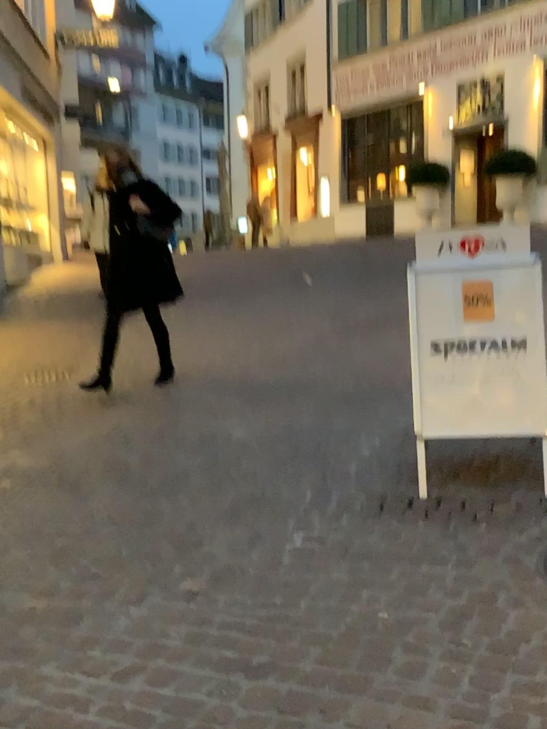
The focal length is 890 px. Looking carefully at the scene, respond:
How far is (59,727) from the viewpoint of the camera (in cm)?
222

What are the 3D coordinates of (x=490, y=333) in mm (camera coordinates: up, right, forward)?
(129, 901, 3679)

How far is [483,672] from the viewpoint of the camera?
90.6 inches

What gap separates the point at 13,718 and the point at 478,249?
8.26 feet

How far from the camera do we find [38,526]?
367 cm

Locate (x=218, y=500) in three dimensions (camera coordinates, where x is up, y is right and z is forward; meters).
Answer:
(-0.58, -0.23, 3.78)

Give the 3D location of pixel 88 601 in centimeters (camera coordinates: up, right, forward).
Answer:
(-78, -61, 293)

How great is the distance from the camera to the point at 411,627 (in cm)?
257

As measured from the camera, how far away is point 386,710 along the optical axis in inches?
85.1

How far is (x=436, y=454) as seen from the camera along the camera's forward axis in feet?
12.8

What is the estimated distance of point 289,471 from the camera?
4.09 metres

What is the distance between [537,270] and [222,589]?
1.87m

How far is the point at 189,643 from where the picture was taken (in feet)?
8.48

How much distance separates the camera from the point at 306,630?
260cm
